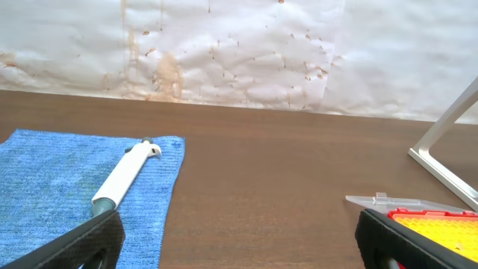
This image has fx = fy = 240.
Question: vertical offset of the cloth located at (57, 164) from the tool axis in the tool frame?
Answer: 12.7 cm down

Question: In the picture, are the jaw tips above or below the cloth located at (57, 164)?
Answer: Below

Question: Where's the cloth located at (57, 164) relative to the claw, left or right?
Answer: Left

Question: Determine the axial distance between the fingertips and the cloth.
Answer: Around 21.6 cm

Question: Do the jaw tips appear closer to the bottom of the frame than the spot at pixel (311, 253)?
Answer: No

